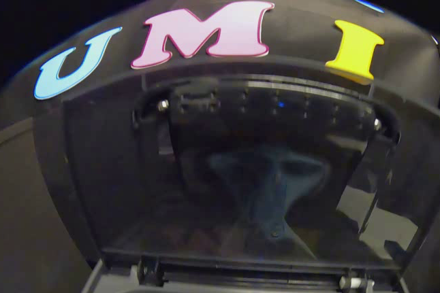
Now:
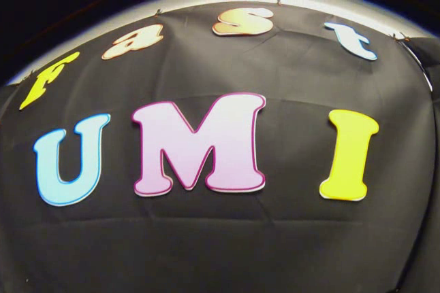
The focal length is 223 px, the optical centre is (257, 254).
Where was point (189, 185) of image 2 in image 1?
[188, 54]
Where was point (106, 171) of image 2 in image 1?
[106, 59]
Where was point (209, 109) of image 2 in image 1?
[219, 9]
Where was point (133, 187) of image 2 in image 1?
[130, 63]
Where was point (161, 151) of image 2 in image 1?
[166, 36]
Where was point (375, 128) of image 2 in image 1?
[380, 41]
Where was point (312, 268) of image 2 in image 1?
hidden
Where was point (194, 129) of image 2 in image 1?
[202, 19]
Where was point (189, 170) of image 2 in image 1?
[191, 44]
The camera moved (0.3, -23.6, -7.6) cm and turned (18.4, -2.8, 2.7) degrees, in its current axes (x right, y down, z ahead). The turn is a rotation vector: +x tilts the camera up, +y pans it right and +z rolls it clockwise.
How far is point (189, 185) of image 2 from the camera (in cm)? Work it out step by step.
In image 1: (188, 54)
Lens distortion: too large to triangulate
Depth ≈ 55.2 cm
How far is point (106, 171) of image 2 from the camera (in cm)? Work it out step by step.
In image 1: (106, 59)
Lens distortion: too large to triangulate
Depth ≈ 49.6 cm
